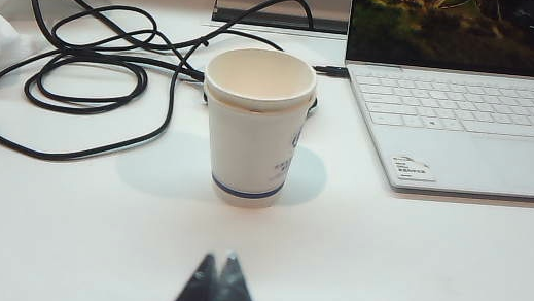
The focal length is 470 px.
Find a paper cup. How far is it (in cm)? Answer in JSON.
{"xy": [258, 126], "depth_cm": 28.4}
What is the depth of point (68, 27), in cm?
55.1
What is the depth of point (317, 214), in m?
0.329
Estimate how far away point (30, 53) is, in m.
0.480
